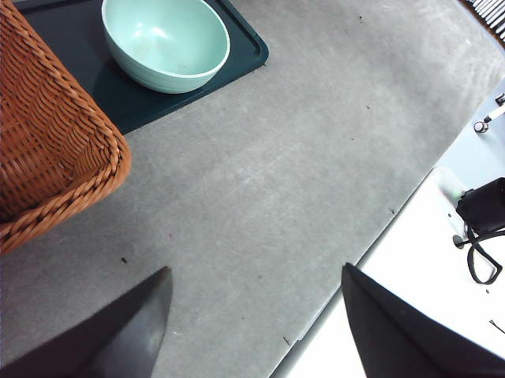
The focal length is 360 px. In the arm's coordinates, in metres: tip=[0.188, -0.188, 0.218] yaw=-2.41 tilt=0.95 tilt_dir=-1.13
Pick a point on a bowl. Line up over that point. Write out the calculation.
Bowl: at (170, 43)
Where the gripper would land: (167, 348)
Error right in the picture ≈ -0.038 m
Error up in the picture ≈ 0.306 m
Picture right, in the arm's axes = (cos(yaw), sin(yaw)) = (cos(-2.41), sin(-2.41)) = (-0.744, -0.668)
Picture up, in the arm's axes = (-sin(yaw), cos(yaw)) = (0.668, -0.744)
Move = error right × picture right + error up × picture up = -0.038 × (-0.744, -0.668) + 0.306 × (0.668, -0.744) = (0.233, -0.202) m
Target = tip + move = (0.188, -0.188) + (0.233, -0.202) = (0.421, -0.390) m
Length of the move = √(0.233² + (-0.202)²) = 0.308 m
Already lined up (within 0.02 m)? 0.308 ≥ 0.02, so no
